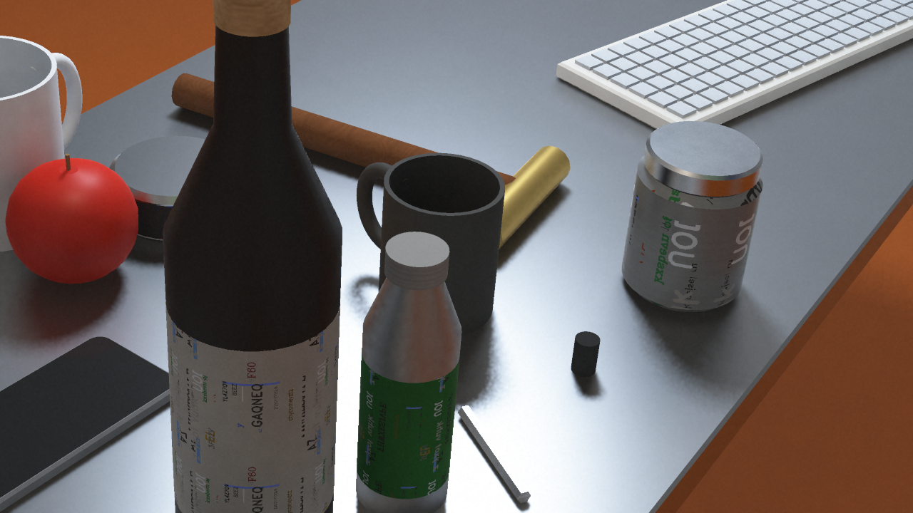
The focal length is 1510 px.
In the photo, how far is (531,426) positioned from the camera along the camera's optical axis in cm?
83.9

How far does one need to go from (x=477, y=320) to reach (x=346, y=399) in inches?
4.08

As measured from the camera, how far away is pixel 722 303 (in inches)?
36.96

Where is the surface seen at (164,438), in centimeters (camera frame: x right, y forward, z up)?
(-15.6, 81.0, -9.7)

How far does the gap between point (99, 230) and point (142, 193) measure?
0.070m

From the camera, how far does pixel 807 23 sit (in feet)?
4.189

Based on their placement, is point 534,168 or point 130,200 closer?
point 130,200

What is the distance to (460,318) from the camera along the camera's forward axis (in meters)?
0.896

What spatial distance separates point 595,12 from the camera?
1307 mm

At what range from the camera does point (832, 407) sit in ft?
6.050

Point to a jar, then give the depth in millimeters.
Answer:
(692,216), 897 millimeters

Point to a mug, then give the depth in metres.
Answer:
(32, 113), 0.909 metres

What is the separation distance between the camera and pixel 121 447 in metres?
0.802

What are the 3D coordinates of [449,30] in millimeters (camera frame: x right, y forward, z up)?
(-6, 1256, 187)

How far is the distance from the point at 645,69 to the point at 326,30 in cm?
26.3

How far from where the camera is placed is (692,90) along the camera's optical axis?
116.0cm

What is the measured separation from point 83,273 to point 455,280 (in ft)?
0.722

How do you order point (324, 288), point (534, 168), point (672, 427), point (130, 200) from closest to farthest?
point (324, 288) → point (672, 427) → point (130, 200) → point (534, 168)
